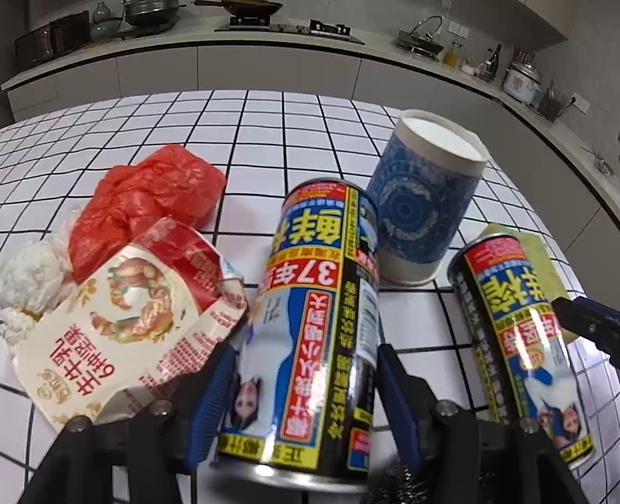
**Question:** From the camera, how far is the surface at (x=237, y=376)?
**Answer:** Maybe 9.0cm.

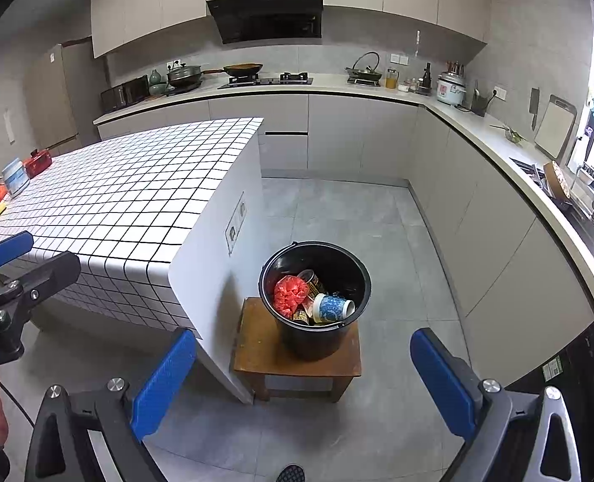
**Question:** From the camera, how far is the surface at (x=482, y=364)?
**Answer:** Maybe 84.4cm.

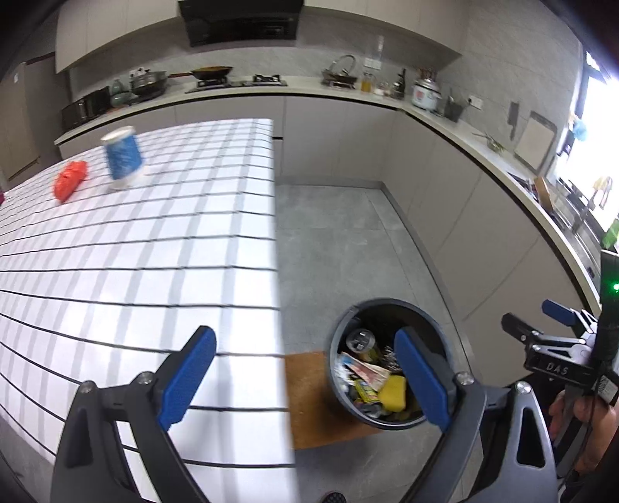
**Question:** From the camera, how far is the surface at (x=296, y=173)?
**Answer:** Maybe 177.6cm.

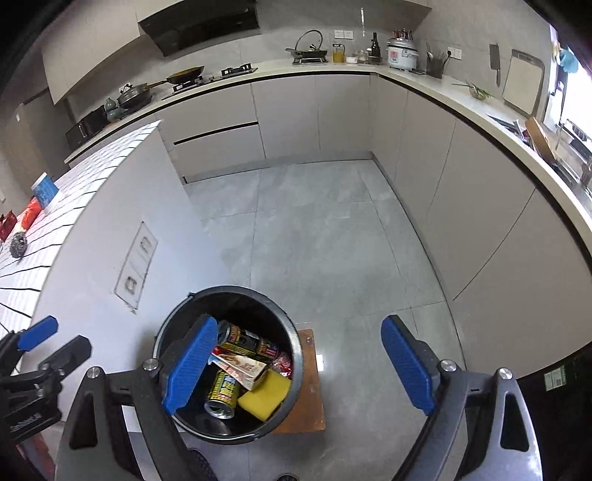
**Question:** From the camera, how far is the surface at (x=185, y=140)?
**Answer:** Maybe 146.1cm.

